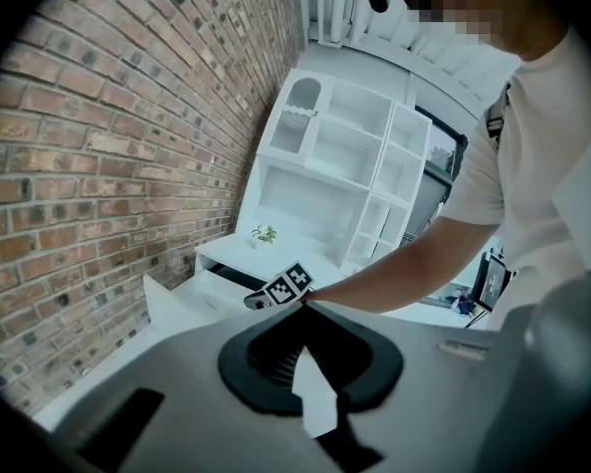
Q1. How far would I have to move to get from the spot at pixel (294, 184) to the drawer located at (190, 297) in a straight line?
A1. 950 mm

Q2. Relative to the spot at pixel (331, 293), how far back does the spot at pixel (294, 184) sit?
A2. 783 mm

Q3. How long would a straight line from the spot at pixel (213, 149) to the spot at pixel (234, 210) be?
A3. 512 mm

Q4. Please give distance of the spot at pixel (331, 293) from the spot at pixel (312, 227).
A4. 868 mm

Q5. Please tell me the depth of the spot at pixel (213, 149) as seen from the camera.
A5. 621 mm

